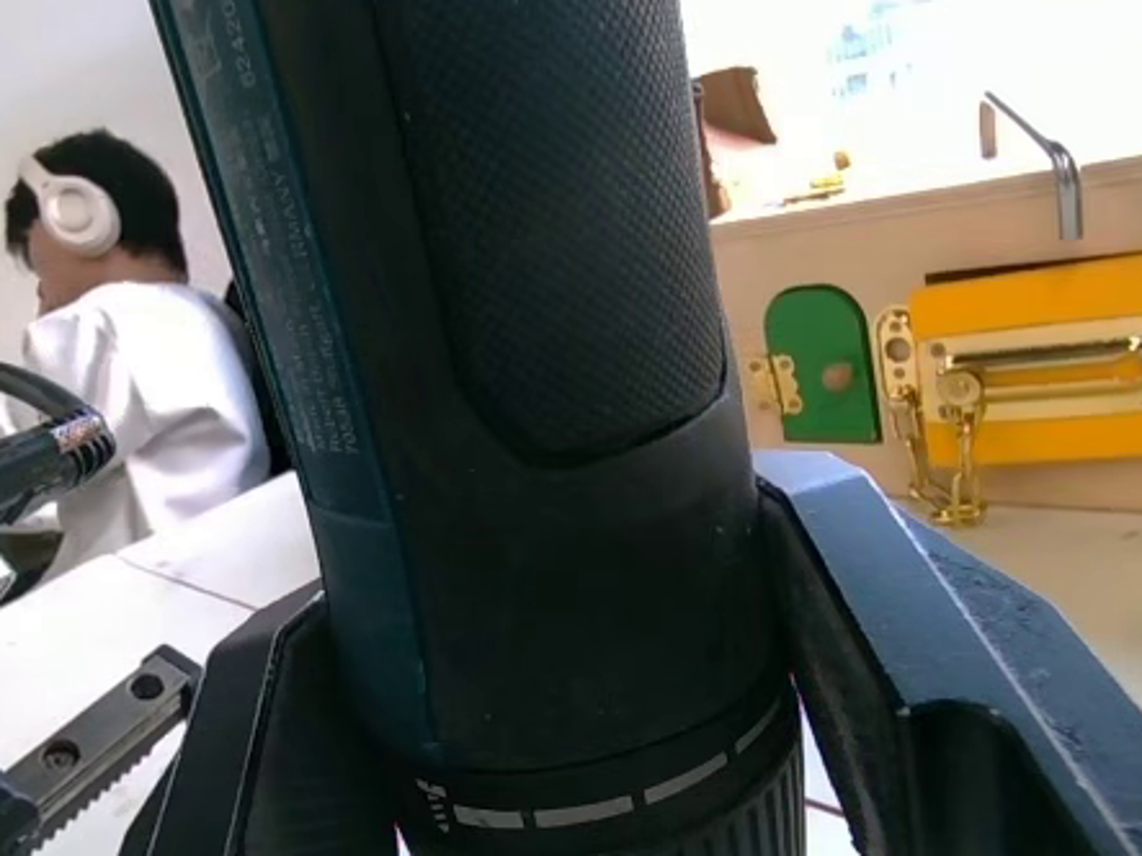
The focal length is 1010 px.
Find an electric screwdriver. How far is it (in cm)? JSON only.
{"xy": [439, 104], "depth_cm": 5.9}
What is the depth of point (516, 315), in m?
0.064
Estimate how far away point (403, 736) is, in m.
0.076
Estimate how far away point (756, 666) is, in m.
0.078
